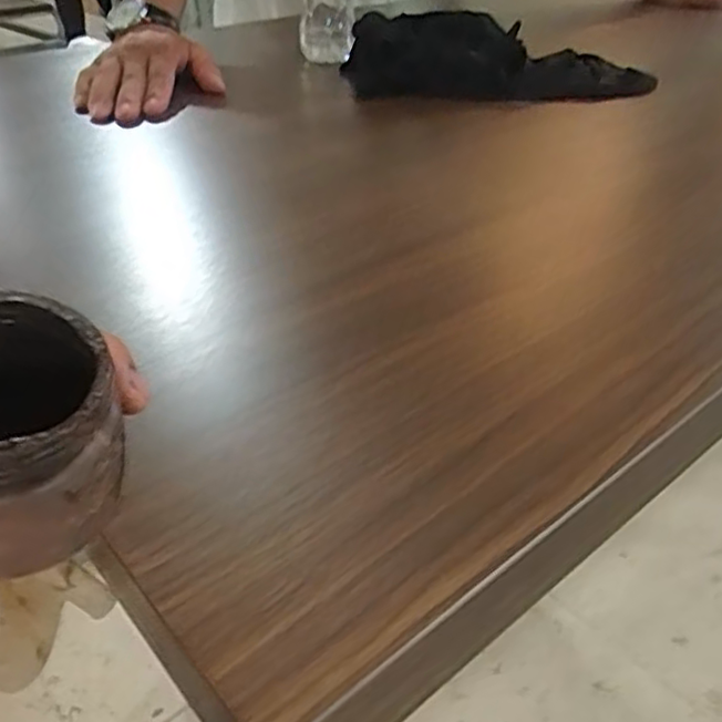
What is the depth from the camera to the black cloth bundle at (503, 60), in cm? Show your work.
Edge pixels: (342, 75), (653, 75)
Actual size across the view ≈ 31.7 cm
Size in pixels = 653 - 342 = 311 px
Focal length ≈ 710 px
Depth = focal length · actual size / size in pixels = 710 · 31.7 / 311 = 72.4 cm
